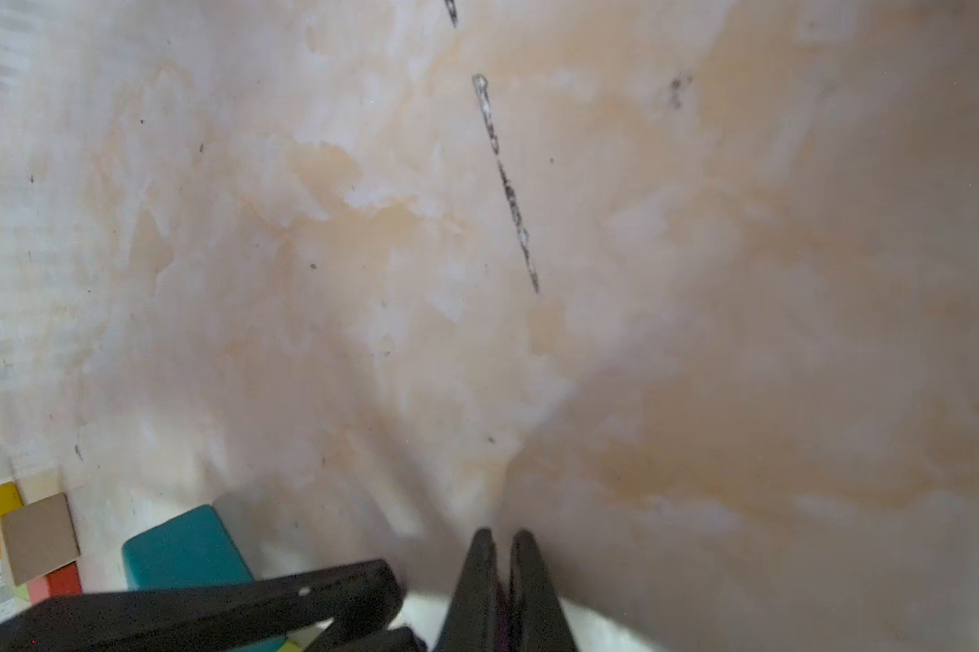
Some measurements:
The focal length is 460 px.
Input: What about the thin dark scratch at pixel 481,80, within 20 centimetres of the jaw tips? True or false?
Output: true
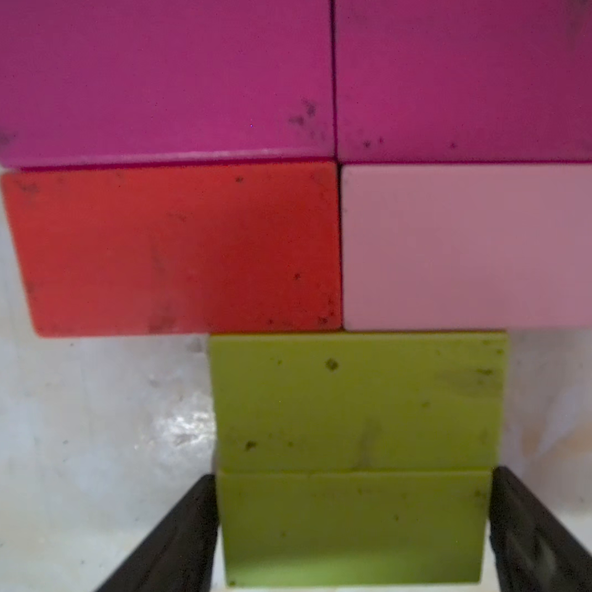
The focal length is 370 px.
Input: What about the pink brick at pixel 475,246, within 4.7 centimetres of the jaw tips? True or false?
Output: false
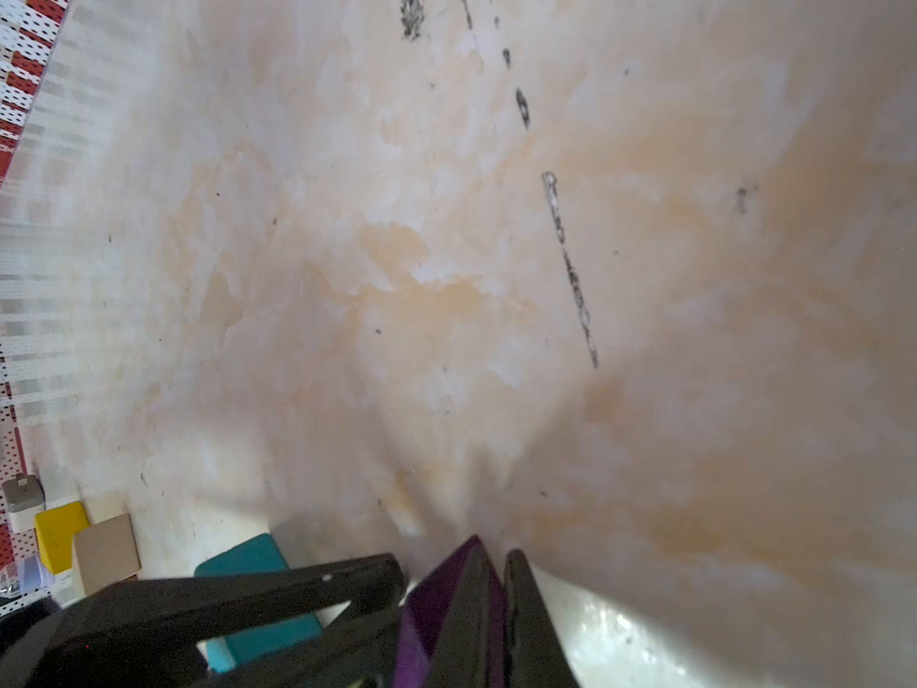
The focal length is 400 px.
Input: What about the thin dark scratch at pixel 548,176, within 20 centimetres of the jaw tips? True or false?
Output: true
